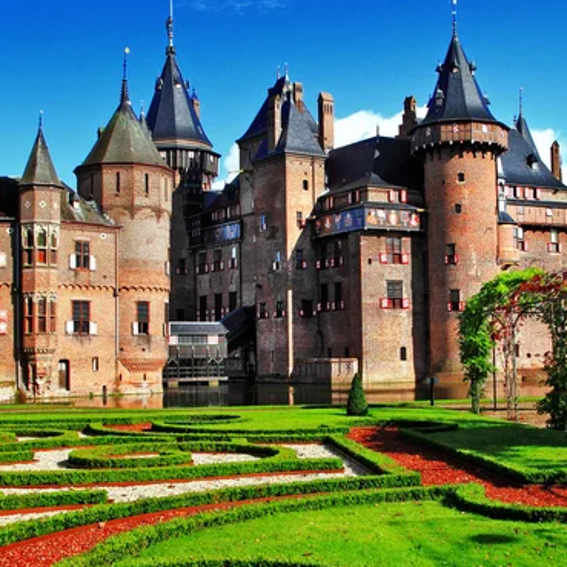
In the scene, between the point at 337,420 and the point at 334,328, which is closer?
the point at 337,420

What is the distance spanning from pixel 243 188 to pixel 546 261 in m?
23.5

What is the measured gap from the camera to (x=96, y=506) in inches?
462

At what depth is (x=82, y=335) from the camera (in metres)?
45.6

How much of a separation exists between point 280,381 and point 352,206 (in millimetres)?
12834

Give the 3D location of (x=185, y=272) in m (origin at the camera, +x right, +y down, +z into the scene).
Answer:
(-8.12, -0.88, 73.72)

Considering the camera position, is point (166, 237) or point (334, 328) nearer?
point (166, 237)

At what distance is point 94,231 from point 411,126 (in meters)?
30.4

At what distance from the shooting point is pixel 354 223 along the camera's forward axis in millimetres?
57948

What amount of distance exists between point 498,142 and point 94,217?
26.3 m

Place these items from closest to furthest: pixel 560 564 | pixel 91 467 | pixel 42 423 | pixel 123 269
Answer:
pixel 560 564
pixel 91 467
pixel 42 423
pixel 123 269

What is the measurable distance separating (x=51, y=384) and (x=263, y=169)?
82.2 feet

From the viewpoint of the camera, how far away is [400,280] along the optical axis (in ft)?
190

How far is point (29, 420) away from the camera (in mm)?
22717

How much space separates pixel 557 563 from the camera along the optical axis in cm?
882

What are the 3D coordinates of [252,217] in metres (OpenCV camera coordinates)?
(-2.26, -4.84, 65.60)

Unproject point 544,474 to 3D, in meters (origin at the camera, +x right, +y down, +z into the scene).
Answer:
(3.93, 2.87, 13.45)

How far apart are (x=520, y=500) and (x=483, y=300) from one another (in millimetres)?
18331

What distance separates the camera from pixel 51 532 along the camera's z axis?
10673 millimetres

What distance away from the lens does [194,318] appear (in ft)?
239

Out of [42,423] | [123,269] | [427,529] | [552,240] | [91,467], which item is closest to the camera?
[427,529]

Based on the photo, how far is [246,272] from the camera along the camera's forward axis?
218 ft

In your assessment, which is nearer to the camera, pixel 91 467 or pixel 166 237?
pixel 91 467
